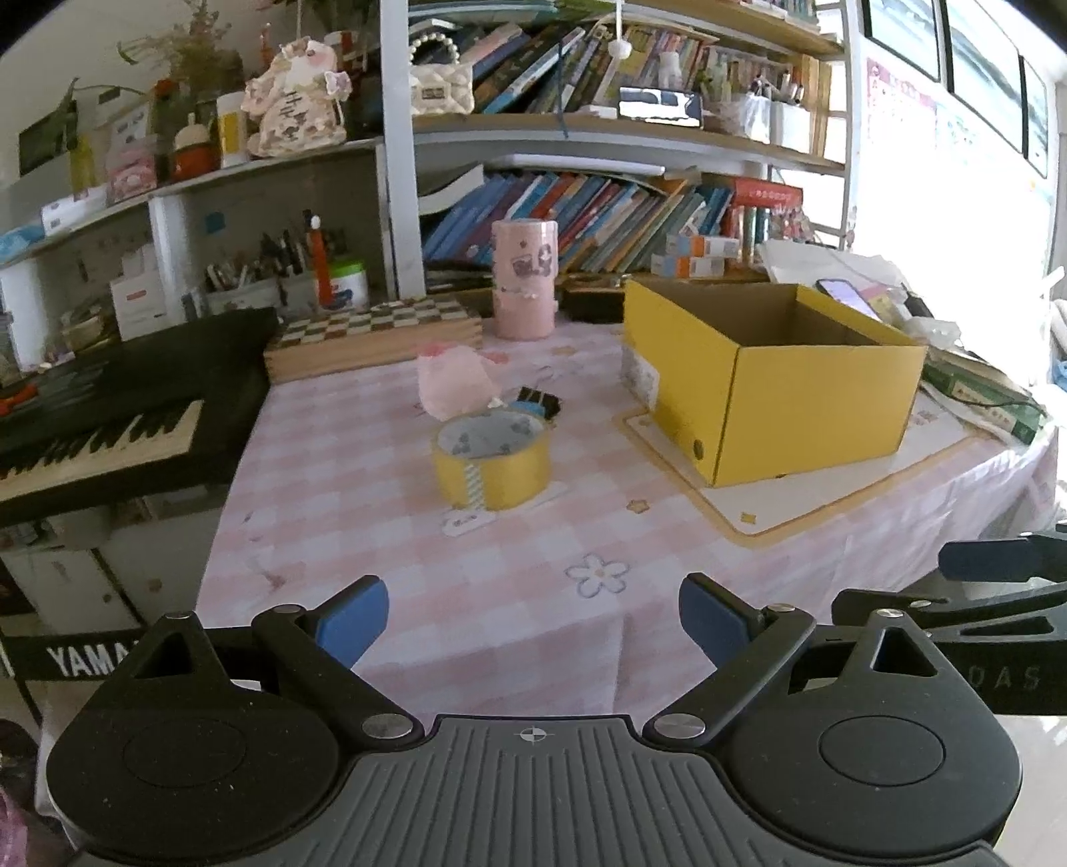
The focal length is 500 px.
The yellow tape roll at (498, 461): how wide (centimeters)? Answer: 8.6
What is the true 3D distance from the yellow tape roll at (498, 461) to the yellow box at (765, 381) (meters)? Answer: 0.201
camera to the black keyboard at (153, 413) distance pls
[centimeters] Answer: 48.7
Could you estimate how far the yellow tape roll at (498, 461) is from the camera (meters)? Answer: 0.345
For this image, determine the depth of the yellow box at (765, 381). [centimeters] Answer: 33.4
